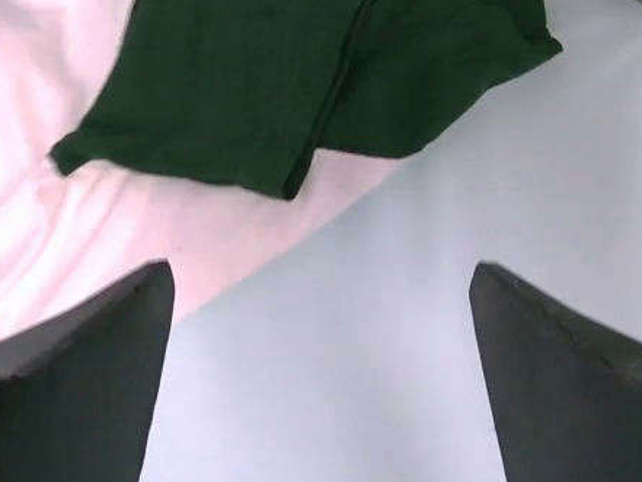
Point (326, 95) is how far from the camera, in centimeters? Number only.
32.2
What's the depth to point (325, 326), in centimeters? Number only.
33.5
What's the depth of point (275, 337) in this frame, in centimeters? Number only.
34.0
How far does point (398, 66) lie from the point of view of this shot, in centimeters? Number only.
31.6
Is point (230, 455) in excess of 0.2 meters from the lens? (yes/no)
Yes.
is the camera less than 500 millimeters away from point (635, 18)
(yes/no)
Yes.
